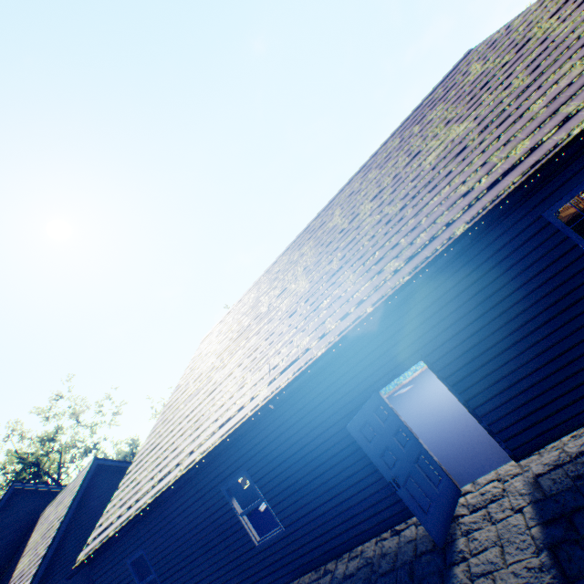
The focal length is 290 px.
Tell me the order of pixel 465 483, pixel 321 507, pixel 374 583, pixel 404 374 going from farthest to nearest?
pixel 404 374 > pixel 321 507 > pixel 465 483 > pixel 374 583

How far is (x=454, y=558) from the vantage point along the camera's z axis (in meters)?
4.22

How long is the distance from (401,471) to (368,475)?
1237 millimetres

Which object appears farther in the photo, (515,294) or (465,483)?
(465,483)

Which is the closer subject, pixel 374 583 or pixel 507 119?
pixel 374 583

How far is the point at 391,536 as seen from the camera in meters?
5.65

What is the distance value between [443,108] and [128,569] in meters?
16.9

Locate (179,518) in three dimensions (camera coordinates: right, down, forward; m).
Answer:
(-3.16, 6.35, 8.18)

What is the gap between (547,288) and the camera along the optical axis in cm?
473

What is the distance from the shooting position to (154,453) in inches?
402

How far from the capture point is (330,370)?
20.5ft

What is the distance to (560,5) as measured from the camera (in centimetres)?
672

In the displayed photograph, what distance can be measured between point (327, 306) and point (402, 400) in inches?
326

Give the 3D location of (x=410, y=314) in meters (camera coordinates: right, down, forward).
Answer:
(2.26, 0.43, 5.59)

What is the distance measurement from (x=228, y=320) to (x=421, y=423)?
816cm

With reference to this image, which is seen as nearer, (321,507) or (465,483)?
(465,483)

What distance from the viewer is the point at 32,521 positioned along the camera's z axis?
21484 mm

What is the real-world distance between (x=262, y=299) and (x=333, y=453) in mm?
5892

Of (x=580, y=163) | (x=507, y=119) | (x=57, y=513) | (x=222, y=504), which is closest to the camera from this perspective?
(x=580, y=163)

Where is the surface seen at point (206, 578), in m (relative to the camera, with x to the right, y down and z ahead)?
(-2.29, 7.68, 7.84)

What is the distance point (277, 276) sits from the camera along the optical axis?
11.1 metres

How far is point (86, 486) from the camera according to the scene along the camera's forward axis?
55.5ft

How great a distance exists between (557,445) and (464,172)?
508 cm
